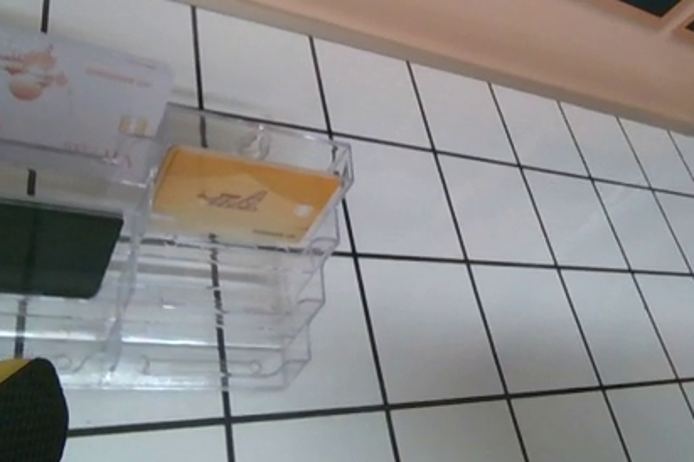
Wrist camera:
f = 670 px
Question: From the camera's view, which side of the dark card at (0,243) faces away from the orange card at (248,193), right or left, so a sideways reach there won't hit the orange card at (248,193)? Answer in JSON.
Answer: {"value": "left"}

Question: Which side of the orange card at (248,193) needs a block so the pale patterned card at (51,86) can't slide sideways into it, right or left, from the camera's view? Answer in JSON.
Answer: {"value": "left"}

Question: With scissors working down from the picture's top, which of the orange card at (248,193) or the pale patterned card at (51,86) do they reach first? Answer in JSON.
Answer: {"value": "the pale patterned card"}

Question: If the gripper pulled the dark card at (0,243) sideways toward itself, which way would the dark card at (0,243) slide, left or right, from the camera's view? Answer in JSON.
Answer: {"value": "right"}

